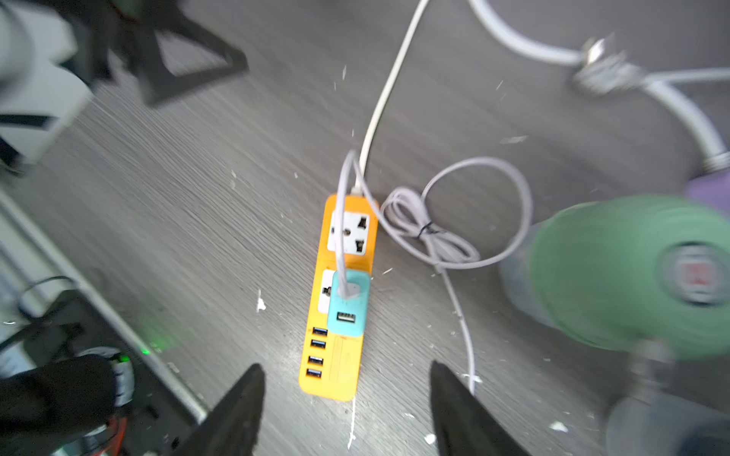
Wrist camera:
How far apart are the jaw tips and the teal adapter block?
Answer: 8.9 cm.
